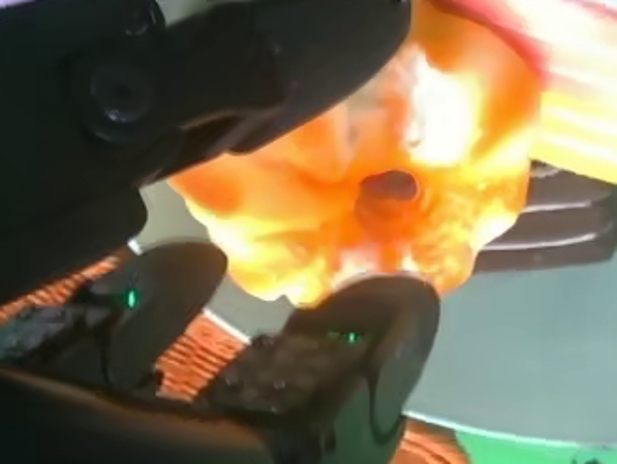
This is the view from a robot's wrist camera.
The distance between the lens and the spot at (486,397) is 26.8 cm.
The depth gap between the spot at (77,194) and the farther spot at (567,198) is 17.4 cm.
Seen from the camera, of the spot at (102,156) and the spot at (574,369) the further one is the spot at (574,369).
